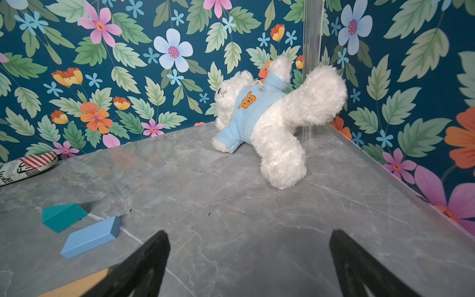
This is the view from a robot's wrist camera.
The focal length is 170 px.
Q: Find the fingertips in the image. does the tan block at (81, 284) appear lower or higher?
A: The tan block at (81, 284) is lower in the image.
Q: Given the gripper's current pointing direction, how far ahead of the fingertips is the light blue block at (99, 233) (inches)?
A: 3.7 in from the fingertips.
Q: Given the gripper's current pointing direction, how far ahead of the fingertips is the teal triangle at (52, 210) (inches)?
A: 5.1 in from the fingertips.
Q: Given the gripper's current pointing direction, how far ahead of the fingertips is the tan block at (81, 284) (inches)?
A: 1.5 in from the fingertips.
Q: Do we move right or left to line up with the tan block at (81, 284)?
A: The tan block at (81, 284)? left.
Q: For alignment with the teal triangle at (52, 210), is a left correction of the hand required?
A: Yes
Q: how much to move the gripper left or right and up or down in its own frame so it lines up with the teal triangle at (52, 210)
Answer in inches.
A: Aligning the claw with the teal triangle at (52, 210) in gripper coordinates takes 12.1 in to the left and 4.6 in down.
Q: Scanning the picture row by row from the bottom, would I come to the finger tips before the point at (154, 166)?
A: Yes.
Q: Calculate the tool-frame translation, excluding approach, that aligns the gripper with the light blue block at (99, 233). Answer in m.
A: Go 0.204 m to the left and 0.119 m down.
